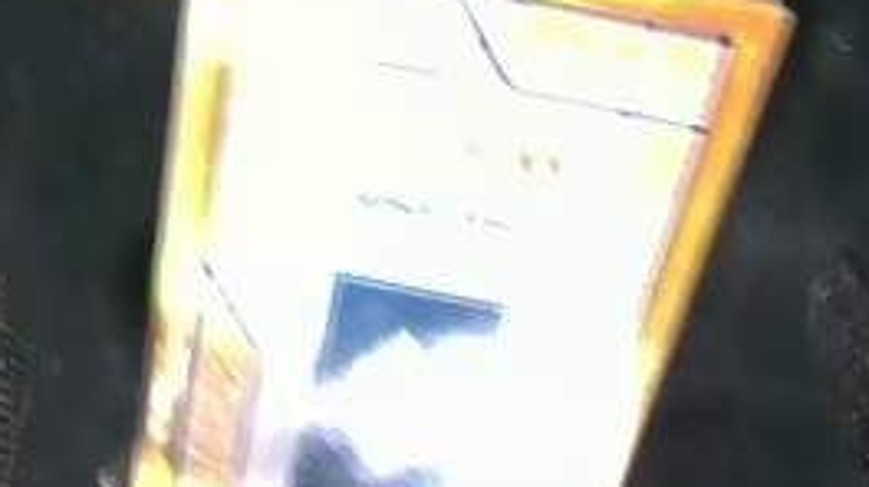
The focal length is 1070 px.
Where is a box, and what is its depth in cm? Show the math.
Position in the image: (465, 110)
Edges: (159, 243), (673, 343)
Apparent size = sqrt((673 - 159)**2 + (343 - 243)**2) = 524 px
Real size ~ 6.3 cm
Distance = focal length * real size / apparent size = 1070 * 6.3 / 524 = 12.9 cm
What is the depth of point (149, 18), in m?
0.131
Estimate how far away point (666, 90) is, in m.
0.115
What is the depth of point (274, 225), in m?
0.125
